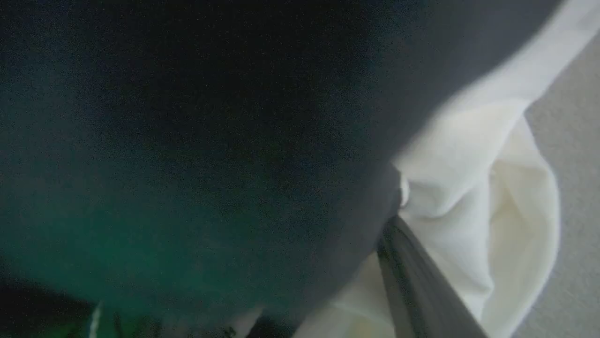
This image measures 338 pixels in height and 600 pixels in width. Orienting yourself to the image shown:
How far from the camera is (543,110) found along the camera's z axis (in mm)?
124
